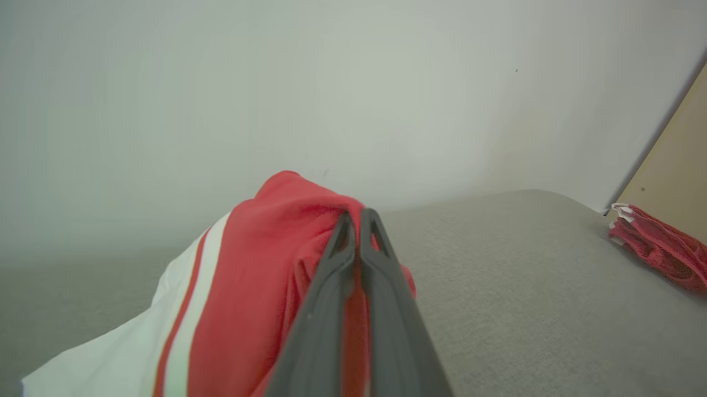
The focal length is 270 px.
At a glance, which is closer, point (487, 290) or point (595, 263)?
point (487, 290)

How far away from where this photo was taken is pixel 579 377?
0.211 metres

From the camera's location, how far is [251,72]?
35.6 centimetres

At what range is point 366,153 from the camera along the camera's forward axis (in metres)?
0.488

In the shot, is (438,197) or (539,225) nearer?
(539,225)

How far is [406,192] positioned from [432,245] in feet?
0.808

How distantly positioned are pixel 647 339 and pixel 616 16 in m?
0.695

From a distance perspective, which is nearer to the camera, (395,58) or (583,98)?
(395,58)

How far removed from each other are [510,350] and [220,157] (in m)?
0.421

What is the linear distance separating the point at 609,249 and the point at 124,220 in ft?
2.429

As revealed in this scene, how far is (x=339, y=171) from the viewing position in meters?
0.485

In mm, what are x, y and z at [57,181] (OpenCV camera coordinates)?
(-378, -38, 322)

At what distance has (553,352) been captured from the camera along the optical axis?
0.229 m

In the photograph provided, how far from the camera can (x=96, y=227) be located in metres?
0.366

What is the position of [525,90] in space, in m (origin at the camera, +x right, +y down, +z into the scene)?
(0.364, -0.256, 0.556)

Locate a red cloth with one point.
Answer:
(660,248)

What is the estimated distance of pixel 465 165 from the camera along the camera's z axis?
0.602m

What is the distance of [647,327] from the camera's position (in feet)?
0.901
